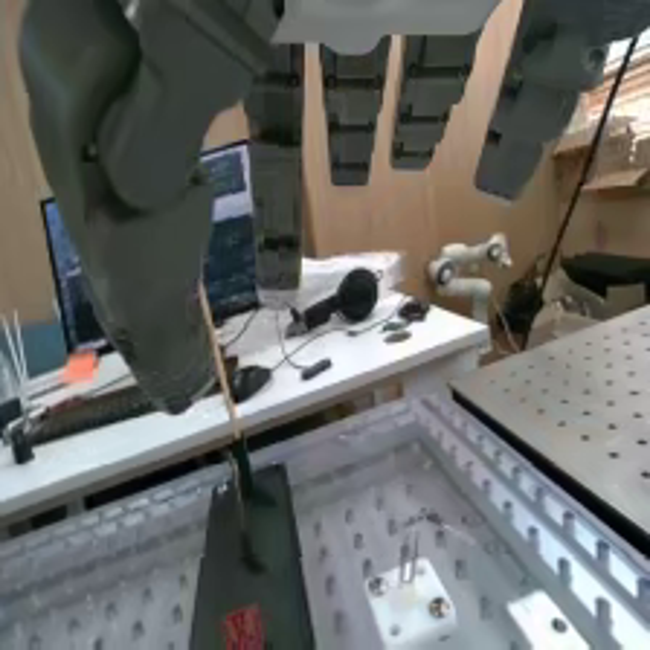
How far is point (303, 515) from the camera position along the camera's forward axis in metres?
0.31

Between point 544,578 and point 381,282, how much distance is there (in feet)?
3.05

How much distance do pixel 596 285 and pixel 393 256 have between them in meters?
1.61

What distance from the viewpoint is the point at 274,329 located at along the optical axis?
117.5 cm

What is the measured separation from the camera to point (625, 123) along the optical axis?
254.9cm

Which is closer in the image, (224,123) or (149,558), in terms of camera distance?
(149,558)

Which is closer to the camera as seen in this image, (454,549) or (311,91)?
(454,549)

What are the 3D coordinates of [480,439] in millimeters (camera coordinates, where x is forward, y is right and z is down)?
(336, 128, 74)

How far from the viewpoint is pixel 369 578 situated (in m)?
0.24

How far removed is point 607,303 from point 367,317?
5.771 ft

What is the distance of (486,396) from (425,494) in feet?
0.48

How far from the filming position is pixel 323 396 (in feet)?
2.34

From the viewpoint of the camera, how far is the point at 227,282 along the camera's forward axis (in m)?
1.01

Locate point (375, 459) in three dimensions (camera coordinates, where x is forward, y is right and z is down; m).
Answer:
(0.350, 0.041, 0.090)

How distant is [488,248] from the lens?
2.60 m

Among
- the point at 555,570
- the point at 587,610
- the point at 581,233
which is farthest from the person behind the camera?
the point at 581,233

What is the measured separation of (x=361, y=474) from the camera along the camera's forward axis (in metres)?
0.34

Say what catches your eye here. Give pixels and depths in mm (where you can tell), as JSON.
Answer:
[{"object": "thin tan stick", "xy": [219, 355]}, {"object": "clear-walled tray", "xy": [454, 422]}, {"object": "white block", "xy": [407, 605], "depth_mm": 212}, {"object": "dark flat plate", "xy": [251, 573], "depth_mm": 259}]
